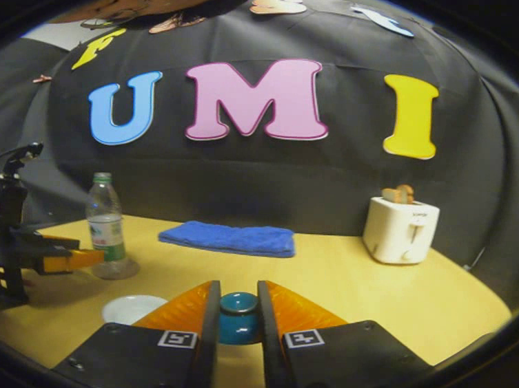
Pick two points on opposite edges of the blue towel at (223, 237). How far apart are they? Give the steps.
True span ≈ 33.8 cm
Edges: (161, 232), (293, 243)
Span in pixels = √((293 − 161)² + (243 − 232)²) = 132 px
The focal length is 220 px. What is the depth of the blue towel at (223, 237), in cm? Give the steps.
Distance = focal length × true span ÷ span in pixels = 220 × 33.8 ÷ 132 = 56.3 cm
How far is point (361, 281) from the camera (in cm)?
33.5
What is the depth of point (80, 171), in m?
0.734
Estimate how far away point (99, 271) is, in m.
0.329
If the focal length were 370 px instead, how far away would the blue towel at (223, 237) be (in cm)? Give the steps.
Distance = focal length × true span ÷ span in pixels = 370 × 33.8 ÷ 132 = 94.7 cm
